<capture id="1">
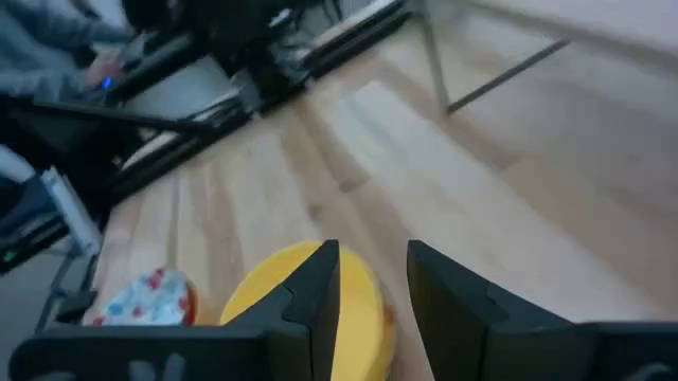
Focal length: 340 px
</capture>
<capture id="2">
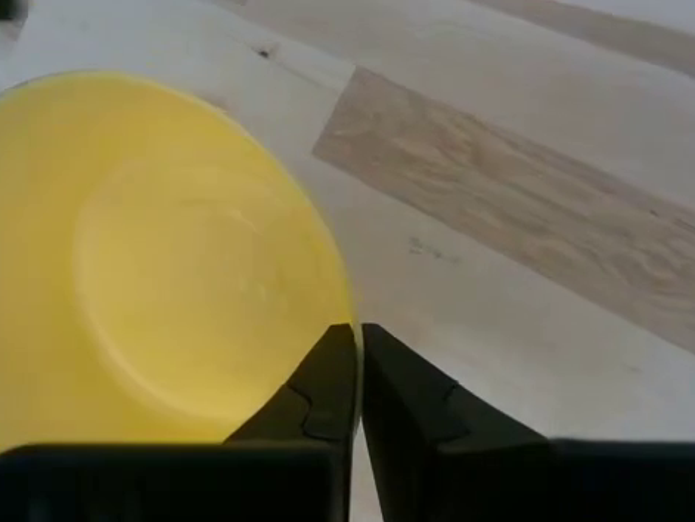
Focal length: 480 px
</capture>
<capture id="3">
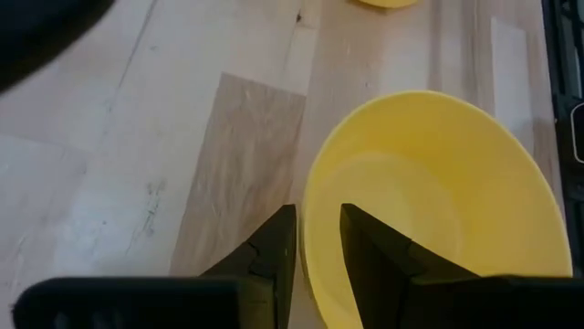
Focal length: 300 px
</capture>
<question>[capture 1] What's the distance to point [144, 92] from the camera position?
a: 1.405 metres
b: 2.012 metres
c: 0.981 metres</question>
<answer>c</answer>
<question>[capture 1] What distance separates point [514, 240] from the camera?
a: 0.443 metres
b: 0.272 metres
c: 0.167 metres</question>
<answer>b</answer>
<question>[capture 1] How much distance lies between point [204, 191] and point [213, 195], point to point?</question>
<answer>0.024 metres</answer>
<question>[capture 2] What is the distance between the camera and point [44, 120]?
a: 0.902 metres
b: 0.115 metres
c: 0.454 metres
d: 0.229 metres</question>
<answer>b</answer>
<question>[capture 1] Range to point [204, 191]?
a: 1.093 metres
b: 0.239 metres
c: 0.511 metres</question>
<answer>c</answer>
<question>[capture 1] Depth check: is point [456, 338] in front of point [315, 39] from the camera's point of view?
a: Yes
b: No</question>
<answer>a</answer>
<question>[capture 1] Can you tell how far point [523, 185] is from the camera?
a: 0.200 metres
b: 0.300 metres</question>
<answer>b</answer>
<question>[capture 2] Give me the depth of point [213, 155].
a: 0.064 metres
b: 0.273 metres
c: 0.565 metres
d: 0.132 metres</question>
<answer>d</answer>
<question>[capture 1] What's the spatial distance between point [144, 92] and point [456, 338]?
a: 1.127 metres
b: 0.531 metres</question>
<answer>a</answer>
